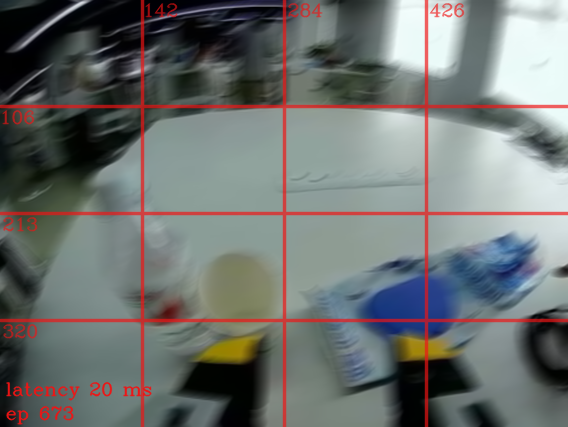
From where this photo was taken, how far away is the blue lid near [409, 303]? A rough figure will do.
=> The camera is 0.2 metres from the blue lid near [409, 303].
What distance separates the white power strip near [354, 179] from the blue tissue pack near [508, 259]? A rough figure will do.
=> Roughly 0.3 metres in a straight line.
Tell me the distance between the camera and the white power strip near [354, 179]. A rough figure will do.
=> Estimated at 0.5 metres.
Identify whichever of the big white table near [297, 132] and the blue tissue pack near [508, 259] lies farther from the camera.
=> That would be the big white table.
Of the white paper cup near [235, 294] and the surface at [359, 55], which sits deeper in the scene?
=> The surface at [359, 55] is further.
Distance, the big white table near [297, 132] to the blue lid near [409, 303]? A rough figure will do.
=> Best guess: 0.5 metres.
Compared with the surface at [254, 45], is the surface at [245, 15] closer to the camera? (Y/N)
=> N.
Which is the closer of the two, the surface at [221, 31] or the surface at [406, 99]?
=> Closer: the surface at [221, 31]
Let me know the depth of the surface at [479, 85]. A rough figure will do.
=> 1.9 metres or so.
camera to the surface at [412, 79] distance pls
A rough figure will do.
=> 3.1 metres or so.
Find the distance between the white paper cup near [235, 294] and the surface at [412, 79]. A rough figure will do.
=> approx 4.1 metres
